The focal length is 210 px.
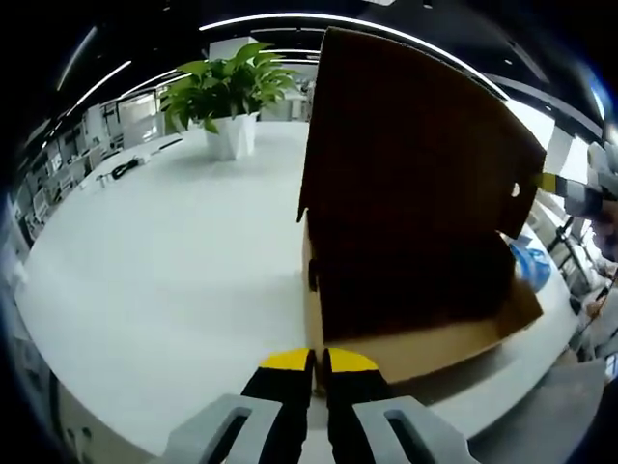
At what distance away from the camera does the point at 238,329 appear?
0.639 feet

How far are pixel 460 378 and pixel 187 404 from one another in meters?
0.299

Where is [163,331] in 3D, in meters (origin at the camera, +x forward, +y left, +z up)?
(0.172, 0.180, -0.089)

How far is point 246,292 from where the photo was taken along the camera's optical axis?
0.743ft

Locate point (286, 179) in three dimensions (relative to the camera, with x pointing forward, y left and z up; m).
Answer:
(0.422, 0.073, 0.162)

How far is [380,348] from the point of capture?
17.6cm

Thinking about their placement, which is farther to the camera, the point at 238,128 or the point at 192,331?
the point at 238,128

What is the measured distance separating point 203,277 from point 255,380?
203mm

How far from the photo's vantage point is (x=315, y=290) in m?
0.126

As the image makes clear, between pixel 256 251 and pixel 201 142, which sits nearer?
pixel 256 251

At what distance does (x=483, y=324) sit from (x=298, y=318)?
0.788 feet

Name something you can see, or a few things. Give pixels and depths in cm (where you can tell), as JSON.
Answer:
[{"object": "blue packet", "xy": [531, 266]}, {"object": "brown cardboard shoe box", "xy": [415, 343], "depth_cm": 17.7}, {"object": "potted plant", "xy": [233, 83]}, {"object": "white table", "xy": [164, 261], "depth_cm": 23.7}]

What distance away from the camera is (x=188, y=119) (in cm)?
36.3

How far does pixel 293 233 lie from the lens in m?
0.304

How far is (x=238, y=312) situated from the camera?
0.680 ft

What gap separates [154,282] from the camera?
211 mm

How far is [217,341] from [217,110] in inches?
19.06

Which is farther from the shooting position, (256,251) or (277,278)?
(256,251)
